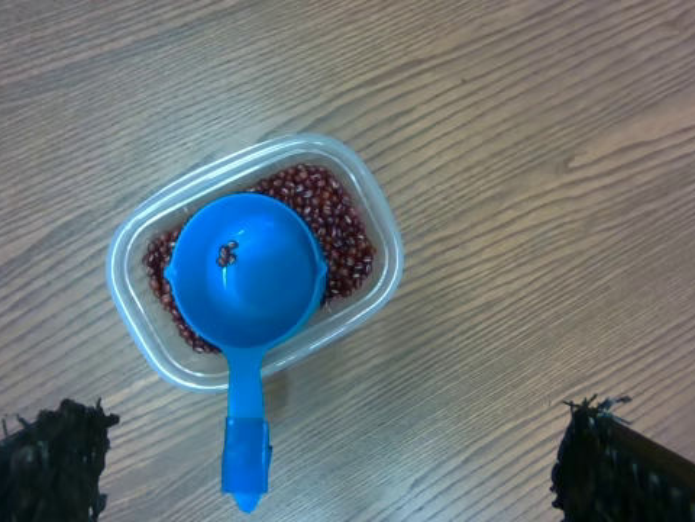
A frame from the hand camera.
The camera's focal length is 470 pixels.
Relative to my fingers, the blue scoop at column 242, row 268 is on my left.
The forward distance from the fingertips along the tool axis to the blue scoop at column 242, row 268 is 19 centimetres.
